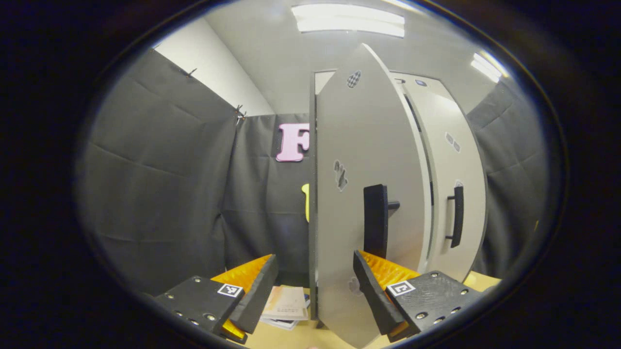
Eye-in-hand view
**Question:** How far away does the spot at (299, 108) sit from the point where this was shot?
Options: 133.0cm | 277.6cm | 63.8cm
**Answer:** 277.6cm

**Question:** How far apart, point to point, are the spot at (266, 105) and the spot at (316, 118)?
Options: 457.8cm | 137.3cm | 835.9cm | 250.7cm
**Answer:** 250.7cm

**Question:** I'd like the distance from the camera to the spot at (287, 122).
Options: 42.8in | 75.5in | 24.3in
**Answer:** 42.8in

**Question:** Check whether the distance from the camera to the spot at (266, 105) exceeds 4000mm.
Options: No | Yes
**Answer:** No

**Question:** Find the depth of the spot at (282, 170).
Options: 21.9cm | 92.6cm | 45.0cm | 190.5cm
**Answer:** 92.6cm

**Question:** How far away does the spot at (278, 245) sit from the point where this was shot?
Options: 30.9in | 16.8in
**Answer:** 30.9in

